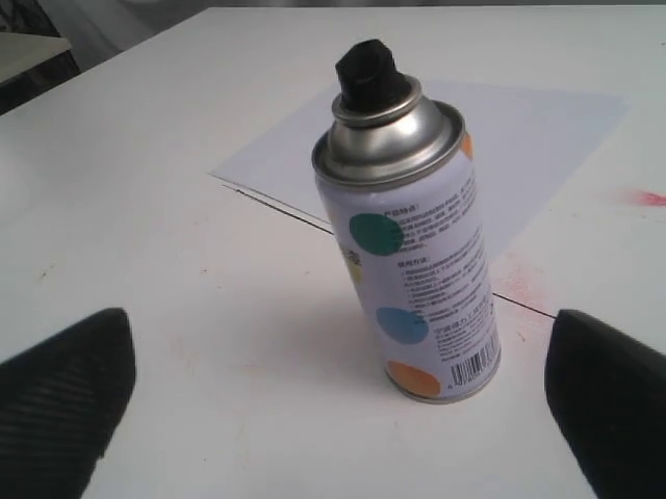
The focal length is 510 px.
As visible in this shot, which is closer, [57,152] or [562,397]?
[562,397]

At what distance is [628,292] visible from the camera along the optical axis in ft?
0.90

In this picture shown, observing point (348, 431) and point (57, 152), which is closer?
point (348, 431)

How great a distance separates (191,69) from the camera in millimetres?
777

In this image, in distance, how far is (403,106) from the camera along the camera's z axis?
17.2 centimetres

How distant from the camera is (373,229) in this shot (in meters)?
0.18

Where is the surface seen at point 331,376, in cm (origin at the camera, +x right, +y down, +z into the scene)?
(0.0, 8.1, 28.2)

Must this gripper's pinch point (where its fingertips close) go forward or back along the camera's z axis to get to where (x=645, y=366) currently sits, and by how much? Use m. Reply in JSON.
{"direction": "back", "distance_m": 0.030}

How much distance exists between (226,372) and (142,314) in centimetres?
9.9

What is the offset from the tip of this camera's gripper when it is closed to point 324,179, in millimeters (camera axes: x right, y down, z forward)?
(-4, -52, 66)

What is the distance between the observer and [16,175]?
0.64 m

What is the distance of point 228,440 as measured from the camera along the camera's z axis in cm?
26.9

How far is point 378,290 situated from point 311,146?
30.5 cm

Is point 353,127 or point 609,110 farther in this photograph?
point 609,110

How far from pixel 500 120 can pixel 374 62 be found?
29.7 centimetres

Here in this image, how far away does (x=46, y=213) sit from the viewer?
533mm

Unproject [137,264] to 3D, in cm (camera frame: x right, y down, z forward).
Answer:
(-15.7, 2.9, 41.7)

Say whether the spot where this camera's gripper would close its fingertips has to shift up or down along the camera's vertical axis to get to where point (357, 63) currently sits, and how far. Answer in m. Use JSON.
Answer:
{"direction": "up", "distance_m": 0.089}

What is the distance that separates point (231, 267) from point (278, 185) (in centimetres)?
10.2

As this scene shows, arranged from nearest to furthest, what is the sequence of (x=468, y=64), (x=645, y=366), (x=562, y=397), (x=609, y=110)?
(x=645, y=366)
(x=562, y=397)
(x=609, y=110)
(x=468, y=64)

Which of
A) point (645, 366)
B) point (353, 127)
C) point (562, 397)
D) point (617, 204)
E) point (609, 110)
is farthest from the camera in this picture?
point (609, 110)

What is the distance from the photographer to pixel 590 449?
0.339 feet

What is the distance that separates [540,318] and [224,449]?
179mm

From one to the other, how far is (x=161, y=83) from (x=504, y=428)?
695 mm

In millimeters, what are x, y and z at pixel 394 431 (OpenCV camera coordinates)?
(30, 98, 247)

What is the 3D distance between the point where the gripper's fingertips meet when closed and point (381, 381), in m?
0.16

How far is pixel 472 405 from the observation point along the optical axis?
0.809 feet
